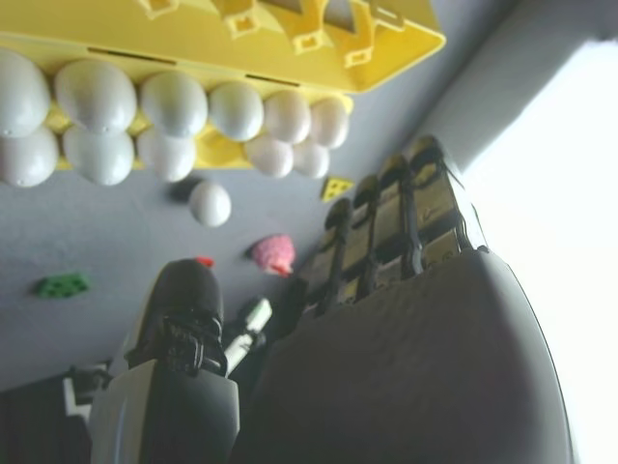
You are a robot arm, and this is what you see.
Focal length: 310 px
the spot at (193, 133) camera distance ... 7.9 inches
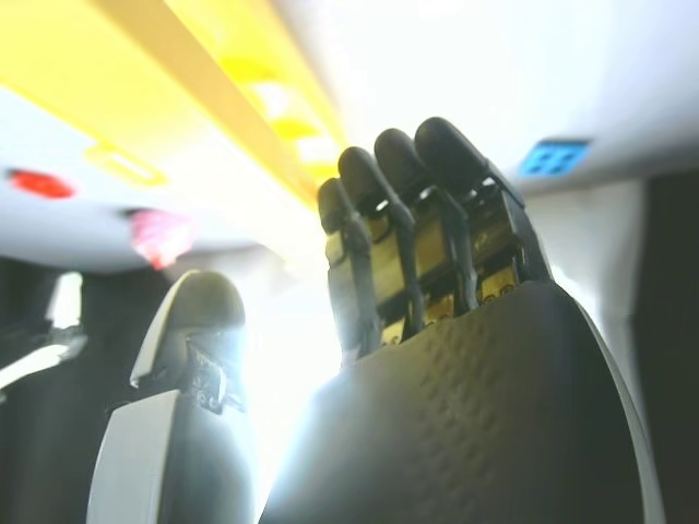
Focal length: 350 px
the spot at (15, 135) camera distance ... 10.4 inches
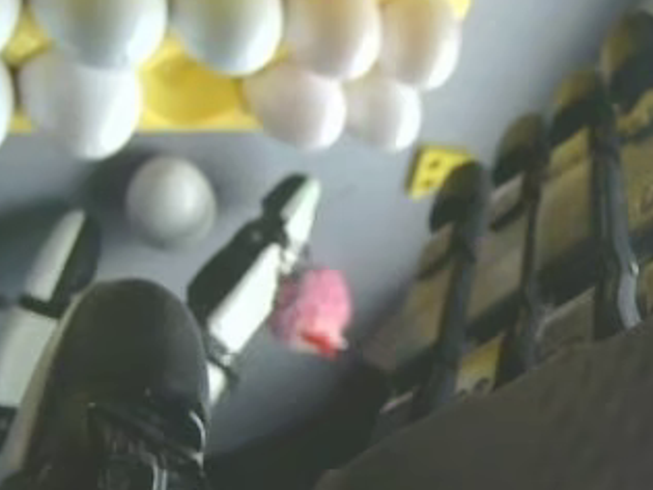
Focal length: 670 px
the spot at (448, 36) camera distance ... 10.7 inches
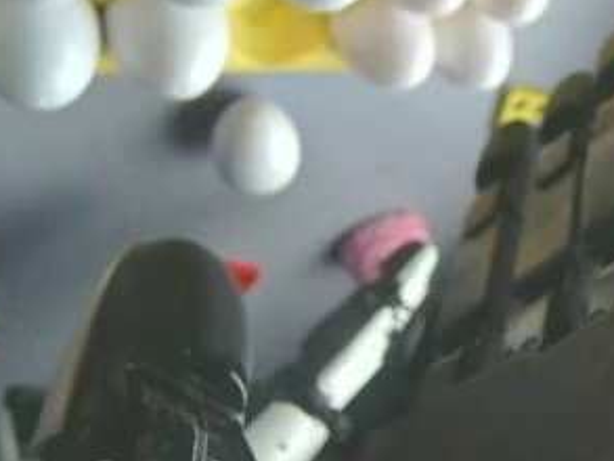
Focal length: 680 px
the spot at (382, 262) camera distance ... 18.9 inches
